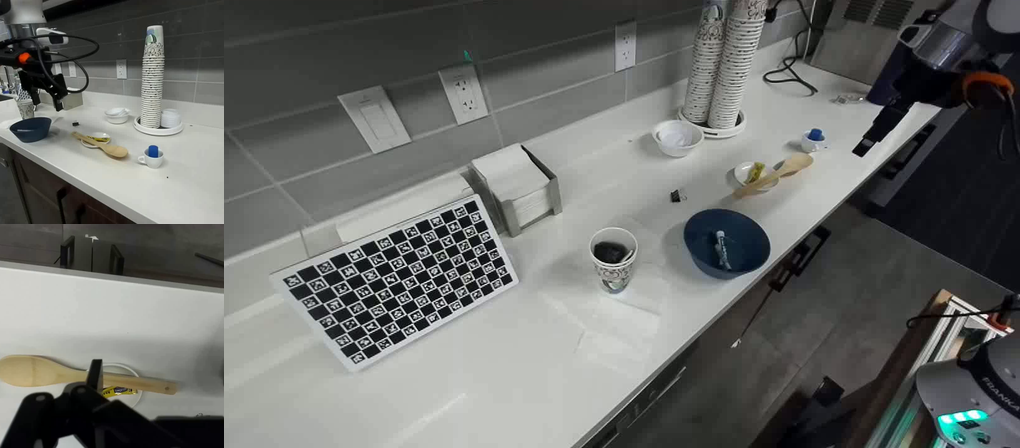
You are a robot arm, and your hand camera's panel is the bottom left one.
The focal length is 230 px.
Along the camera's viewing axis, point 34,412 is 3.9in out.
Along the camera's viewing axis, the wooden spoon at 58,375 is 14.6in out.
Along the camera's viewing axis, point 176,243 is 44.3in out.
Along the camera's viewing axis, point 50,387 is 16.2in out.
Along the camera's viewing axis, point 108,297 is 13.5in out.
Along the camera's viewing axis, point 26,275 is 12.7in out.
